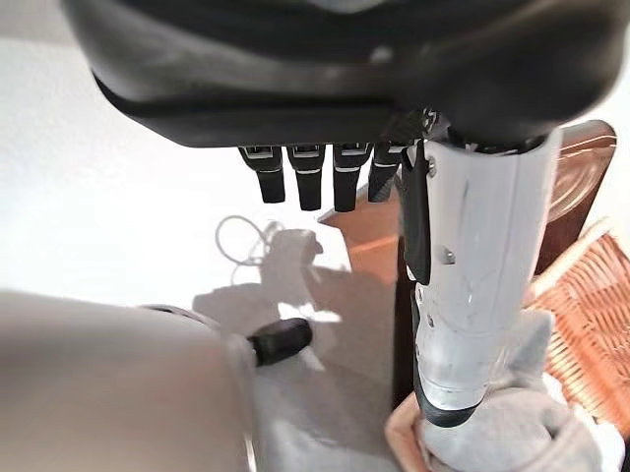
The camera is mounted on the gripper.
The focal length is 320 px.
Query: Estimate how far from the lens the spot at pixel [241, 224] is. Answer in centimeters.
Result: 59.2 centimeters
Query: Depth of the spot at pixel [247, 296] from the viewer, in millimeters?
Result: 561 millimeters
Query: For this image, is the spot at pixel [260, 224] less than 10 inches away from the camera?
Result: No
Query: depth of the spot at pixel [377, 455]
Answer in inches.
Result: 20.9 inches
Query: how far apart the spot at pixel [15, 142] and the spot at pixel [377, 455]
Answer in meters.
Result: 0.839 meters
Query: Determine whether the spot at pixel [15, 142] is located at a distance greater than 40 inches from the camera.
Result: No
